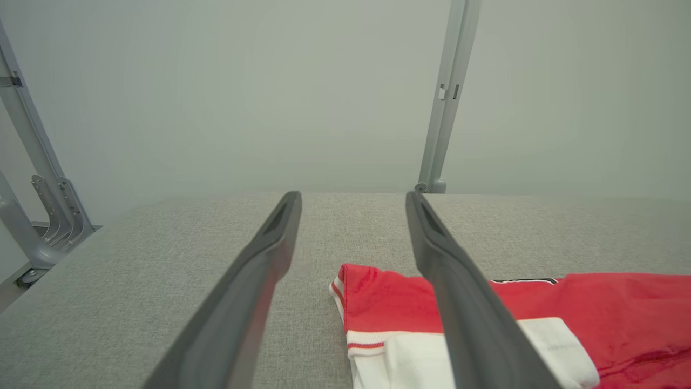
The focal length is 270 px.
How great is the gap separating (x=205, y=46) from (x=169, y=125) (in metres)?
0.215

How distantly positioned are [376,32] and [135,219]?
1.856 ft

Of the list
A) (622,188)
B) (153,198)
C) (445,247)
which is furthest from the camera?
(622,188)

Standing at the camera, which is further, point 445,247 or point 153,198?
point 153,198

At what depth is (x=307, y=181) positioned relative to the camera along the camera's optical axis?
0.727 meters

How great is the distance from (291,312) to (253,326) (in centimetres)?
17.8

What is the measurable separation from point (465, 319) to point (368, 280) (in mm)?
161

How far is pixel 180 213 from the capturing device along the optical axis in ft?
1.183

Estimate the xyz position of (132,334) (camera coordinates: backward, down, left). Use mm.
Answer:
(-204, 121, 174)

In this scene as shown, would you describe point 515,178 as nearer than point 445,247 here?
No

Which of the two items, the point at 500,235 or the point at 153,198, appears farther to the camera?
the point at 153,198

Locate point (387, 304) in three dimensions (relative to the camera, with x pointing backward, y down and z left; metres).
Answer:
(-0.208, 0.094, -0.033)

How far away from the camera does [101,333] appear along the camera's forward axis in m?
0.204

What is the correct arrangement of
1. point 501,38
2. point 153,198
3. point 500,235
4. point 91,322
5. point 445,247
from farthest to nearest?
point 153,198, point 501,38, point 500,235, point 91,322, point 445,247

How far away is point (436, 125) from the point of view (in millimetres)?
677

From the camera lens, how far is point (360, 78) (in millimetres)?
611

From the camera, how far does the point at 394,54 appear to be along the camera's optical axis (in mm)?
591

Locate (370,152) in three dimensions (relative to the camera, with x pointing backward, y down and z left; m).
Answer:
(-0.696, -0.089, -0.064)

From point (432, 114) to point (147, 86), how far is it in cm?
68.7

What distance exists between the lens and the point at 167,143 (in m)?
0.658

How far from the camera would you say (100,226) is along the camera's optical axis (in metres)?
0.766

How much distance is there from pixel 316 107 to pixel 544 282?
0.551 meters

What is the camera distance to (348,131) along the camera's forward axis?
66.7 centimetres
